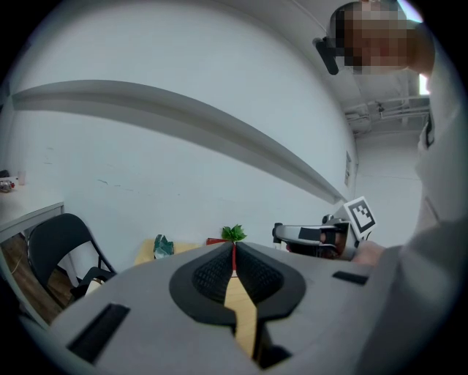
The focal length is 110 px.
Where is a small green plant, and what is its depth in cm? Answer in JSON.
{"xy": [235, 234], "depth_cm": 71.9}
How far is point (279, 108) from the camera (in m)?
0.622
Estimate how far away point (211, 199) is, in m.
0.667
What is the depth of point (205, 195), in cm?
64.7
